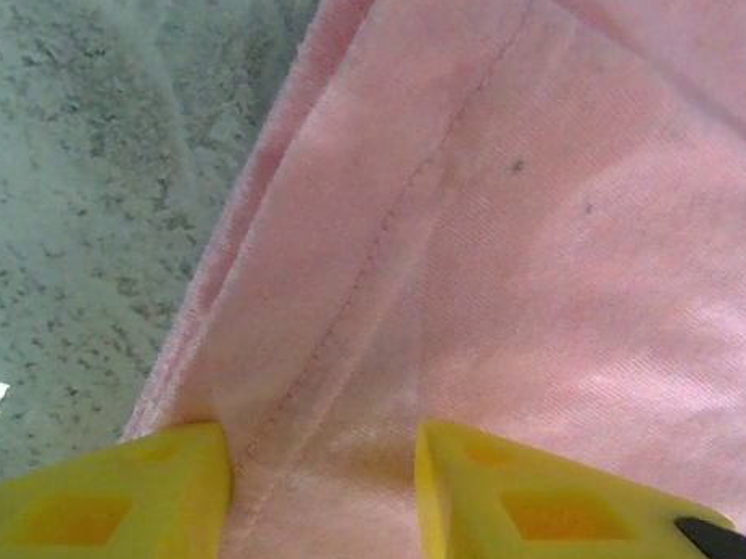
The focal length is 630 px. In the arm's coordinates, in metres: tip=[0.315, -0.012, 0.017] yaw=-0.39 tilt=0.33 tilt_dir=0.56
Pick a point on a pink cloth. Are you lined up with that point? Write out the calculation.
Pink cloth: at (519, 216)
Spot straight below the gripper: (316, 456)
Offset right in the image ≈ 0.030 m
Offset up in the image ≈ 0.034 m
Image right, in the arm's axes = (cos(yaw), sin(yaw)) = (cos(-0.39), sin(-0.39)) = (0.925, -0.380)
Image up, in the arm's axes = (-sin(yaw), cos(yaw)) = (0.380, 0.925)
Move = offset right × image right + offset up × image up = 0.030 × (0.925, -0.380) + 0.034 × (0.380, 0.925) = (0.041, 0.020) m
Goal = tip + move = (0.315, -0.012) + (0.041, 0.020) = (0.356, 0.008) m
Distance to move = √(0.041² + 0.020²) = 0.046 m
Lined up (within 0.02 m)? 0.046 ≥ 0.02, so no
